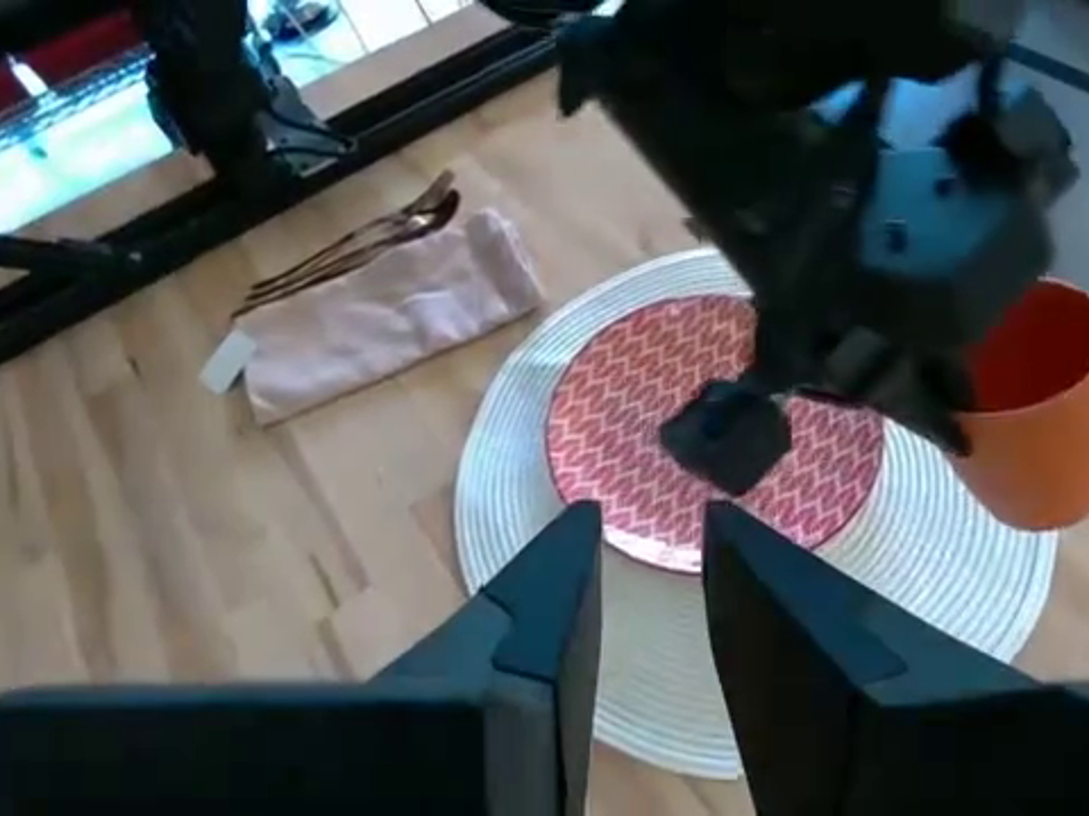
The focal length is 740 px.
Q: What would the pink napkin near x=384, y=311 measure tip to tip in millimeters? Answer in JSON.
A: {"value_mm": 241}
